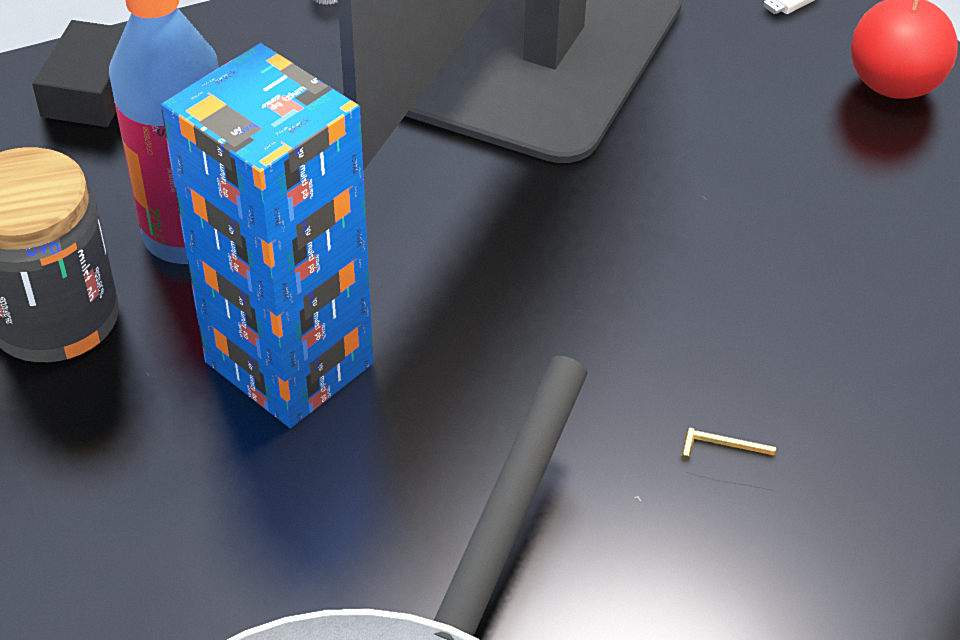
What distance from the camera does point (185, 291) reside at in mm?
1009

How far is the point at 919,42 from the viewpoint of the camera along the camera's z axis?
3.590 feet

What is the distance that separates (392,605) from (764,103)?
19.03 inches

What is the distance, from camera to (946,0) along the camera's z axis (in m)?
2.496

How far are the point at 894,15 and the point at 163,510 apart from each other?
0.595 m

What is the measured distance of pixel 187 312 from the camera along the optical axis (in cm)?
99.7

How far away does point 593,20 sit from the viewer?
1183 mm

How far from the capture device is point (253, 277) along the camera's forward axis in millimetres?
857

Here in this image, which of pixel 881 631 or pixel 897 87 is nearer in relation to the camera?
pixel 881 631

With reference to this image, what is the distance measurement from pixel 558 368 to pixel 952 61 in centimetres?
42.3

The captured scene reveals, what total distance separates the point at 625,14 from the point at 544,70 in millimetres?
90

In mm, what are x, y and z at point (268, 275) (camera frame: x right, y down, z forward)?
(-111, -23, 843)

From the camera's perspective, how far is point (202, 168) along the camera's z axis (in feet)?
2.713

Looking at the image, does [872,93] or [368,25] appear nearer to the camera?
[368,25]

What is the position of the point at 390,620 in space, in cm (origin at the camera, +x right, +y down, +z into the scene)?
(-4.5, 15.0, 80.2)

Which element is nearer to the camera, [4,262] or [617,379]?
[4,262]

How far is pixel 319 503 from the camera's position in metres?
0.902
